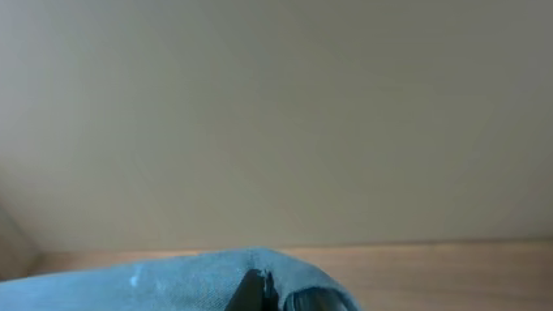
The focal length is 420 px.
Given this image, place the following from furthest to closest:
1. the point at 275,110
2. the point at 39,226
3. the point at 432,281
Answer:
1. the point at 39,226
2. the point at 432,281
3. the point at 275,110

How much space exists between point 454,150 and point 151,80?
48.0 cm

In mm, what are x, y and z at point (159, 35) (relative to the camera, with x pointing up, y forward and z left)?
(175, 610, 171)

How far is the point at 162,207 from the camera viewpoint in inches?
34.59

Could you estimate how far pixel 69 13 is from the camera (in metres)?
0.619

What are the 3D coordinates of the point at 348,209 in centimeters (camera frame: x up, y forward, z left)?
(-9.6, 76.5, -13.0)

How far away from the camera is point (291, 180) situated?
749 mm

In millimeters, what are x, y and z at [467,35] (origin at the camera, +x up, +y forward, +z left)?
(148, 516, -236)

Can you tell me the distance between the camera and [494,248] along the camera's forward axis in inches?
28.67

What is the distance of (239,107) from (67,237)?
2.146 ft

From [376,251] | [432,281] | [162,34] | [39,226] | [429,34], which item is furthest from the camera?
[39,226]

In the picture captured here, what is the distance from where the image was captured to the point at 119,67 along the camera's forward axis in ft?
2.183

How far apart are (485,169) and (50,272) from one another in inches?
39.66

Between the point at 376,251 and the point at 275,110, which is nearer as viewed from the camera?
the point at 275,110

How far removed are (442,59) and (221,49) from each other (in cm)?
30.3

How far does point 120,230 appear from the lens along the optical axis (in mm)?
973

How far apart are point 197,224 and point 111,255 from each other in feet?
0.969

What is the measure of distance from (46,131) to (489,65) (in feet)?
2.515

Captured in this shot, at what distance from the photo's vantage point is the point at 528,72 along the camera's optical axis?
1.738 feet

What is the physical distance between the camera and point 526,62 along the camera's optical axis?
521 mm

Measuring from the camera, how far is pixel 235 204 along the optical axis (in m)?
0.822

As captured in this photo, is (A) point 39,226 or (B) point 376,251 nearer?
(B) point 376,251
